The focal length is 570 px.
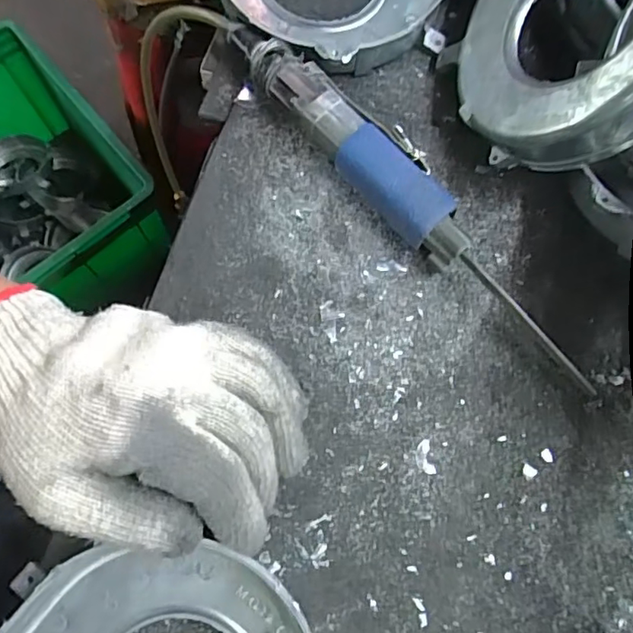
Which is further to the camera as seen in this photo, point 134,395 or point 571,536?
point 571,536

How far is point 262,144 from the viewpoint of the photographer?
0.356 metres

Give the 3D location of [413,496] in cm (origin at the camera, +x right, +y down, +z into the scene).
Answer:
(5.2, 9.6, 30.6)

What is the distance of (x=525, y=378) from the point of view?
12.71 inches

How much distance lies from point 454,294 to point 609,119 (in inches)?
4.62

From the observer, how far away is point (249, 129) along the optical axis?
1.178 feet

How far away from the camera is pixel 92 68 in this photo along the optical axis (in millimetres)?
1160

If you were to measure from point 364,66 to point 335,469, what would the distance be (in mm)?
253

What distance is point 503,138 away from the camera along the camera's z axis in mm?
321

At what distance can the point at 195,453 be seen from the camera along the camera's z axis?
0.801 feet

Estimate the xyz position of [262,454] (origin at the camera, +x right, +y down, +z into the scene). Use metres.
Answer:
(-0.025, 0.064, 0.268)

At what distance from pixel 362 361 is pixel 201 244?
0.377 ft

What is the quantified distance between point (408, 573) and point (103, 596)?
0.154 metres

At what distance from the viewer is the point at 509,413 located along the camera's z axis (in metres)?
0.318

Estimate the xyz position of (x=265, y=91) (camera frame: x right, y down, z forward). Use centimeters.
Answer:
(-3.1, -13.9, 35.5)

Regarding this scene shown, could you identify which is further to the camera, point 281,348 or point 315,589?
point 281,348

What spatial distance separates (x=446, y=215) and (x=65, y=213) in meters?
0.920

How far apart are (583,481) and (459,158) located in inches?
7.91

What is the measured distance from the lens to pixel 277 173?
35.1cm

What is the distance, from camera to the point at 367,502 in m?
0.305

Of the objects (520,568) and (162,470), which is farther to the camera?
(520,568)
